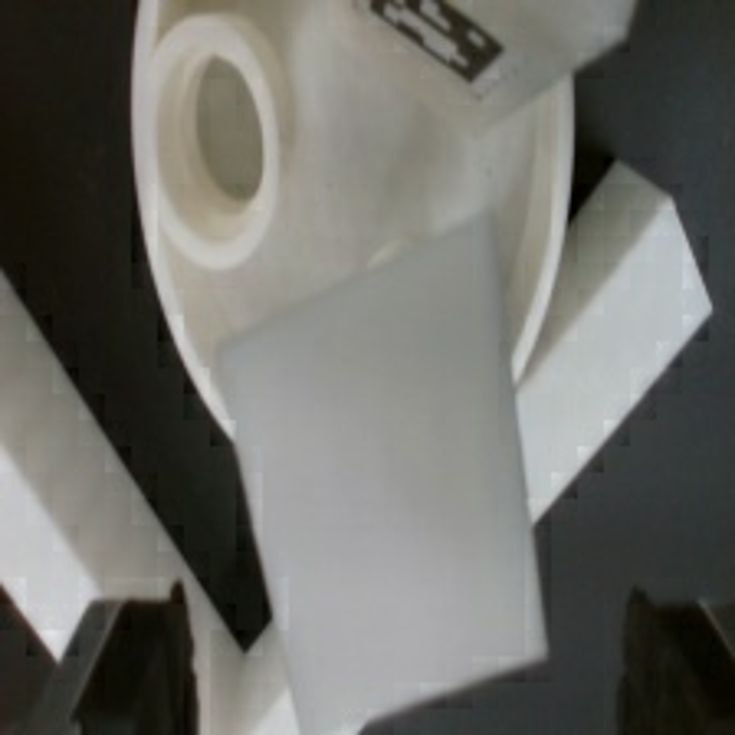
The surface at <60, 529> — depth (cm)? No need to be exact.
14 cm

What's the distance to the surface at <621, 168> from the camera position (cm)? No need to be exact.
14 cm

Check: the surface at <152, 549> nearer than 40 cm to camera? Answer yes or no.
yes

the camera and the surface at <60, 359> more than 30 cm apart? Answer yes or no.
no

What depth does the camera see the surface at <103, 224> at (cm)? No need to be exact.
15 cm

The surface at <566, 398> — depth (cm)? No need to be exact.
13 cm

